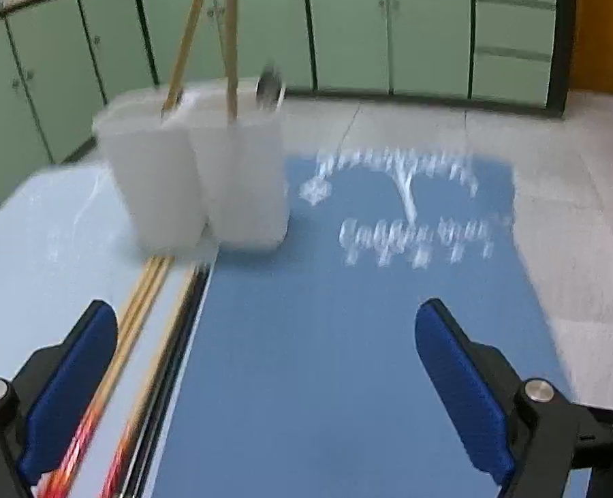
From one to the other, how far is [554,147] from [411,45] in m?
0.750

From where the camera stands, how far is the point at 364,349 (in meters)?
0.268

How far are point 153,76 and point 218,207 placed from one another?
2.126 m

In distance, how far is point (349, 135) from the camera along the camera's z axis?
1617 millimetres

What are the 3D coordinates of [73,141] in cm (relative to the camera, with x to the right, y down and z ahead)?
(-103.2, -45.9, 160.5)

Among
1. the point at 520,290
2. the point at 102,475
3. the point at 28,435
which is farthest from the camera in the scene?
the point at 520,290

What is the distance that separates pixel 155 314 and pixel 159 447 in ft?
0.366

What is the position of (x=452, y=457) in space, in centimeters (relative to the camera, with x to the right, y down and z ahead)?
(8.3, 11.9, 20.4)

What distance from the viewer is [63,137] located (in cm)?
154.3

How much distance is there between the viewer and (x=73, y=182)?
46.2 centimetres

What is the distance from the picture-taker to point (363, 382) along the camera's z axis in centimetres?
24.9

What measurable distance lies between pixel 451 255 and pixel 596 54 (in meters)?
2.328

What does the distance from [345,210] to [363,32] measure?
5.131 feet

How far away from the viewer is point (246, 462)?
0.212m

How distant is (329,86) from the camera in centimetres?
186.8

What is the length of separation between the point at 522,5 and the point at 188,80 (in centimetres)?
171.8

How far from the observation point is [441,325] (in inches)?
3.92

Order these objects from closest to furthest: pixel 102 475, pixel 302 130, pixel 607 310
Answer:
pixel 102 475, pixel 607 310, pixel 302 130

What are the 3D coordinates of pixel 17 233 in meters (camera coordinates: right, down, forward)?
(-0.323, -0.008, 0.389)

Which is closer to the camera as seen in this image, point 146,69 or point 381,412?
point 381,412

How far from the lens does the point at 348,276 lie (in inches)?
12.61

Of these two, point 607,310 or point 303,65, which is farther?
point 303,65
